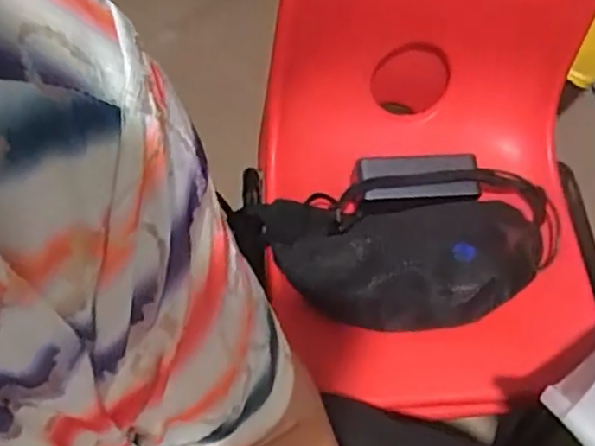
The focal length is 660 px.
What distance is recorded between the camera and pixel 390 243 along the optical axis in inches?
26.01

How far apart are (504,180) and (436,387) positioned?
0.23 m

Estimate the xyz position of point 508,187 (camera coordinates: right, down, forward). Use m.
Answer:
(0.222, -0.037, 0.698)

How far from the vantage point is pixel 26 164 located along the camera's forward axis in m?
0.18

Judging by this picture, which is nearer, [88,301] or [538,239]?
[88,301]

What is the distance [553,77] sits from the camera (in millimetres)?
636

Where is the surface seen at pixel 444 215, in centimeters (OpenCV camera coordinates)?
(15.0, -0.7, 67.5)

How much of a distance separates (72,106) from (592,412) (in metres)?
0.39

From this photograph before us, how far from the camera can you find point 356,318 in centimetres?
64.8

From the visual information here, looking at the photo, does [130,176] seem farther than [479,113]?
No

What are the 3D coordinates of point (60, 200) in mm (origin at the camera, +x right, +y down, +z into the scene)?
(-69, -7, 194)

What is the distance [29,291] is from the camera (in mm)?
198

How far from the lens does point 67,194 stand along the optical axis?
0.639 feet

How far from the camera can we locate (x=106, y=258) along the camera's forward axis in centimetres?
21.3

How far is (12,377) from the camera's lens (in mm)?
213

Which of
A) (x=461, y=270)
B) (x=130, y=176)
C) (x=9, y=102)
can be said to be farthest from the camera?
(x=461, y=270)

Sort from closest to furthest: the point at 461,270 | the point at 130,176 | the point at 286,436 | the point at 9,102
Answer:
the point at 9,102 → the point at 130,176 → the point at 286,436 → the point at 461,270

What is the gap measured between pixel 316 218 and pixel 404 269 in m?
0.10

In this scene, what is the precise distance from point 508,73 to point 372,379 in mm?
326

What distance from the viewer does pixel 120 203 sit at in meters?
0.21

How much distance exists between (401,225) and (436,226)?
0.113 ft

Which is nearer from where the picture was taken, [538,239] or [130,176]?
[130,176]

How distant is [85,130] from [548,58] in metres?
0.54
